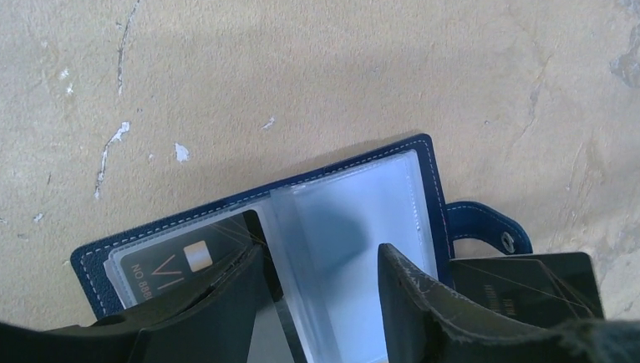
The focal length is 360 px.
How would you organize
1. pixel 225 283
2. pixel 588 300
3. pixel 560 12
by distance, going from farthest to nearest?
1. pixel 560 12
2. pixel 588 300
3. pixel 225 283

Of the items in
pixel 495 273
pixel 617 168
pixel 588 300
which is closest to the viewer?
pixel 588 300

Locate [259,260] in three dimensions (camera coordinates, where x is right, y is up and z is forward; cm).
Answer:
(-2.4, -3.2, 14.6)

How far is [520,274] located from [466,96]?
93 mm

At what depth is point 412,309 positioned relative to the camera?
8.5 cm

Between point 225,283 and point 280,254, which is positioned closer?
point 225,283

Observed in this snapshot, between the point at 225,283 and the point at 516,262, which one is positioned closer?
the point at 225,283

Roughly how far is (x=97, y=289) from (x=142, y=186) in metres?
0.04

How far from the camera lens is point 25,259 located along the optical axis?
0.13 metres

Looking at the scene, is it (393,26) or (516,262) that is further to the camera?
(393,26)

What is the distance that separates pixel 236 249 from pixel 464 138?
128 mm

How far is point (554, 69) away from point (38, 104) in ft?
0.81

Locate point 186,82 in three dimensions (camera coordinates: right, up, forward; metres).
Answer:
(-0.051, 0.038, 0.141)

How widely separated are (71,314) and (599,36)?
11.98 inches

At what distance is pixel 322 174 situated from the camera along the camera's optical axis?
0.523ft

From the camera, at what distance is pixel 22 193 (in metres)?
0.13

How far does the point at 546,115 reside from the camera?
0.20m

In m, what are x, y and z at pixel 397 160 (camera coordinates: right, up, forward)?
(0.035, 0.010, 0.162)

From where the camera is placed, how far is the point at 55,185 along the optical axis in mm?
132

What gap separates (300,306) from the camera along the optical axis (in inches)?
6.22

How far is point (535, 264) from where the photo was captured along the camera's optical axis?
134mm

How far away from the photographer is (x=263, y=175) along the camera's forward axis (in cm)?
15.5

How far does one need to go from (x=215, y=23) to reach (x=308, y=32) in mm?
37
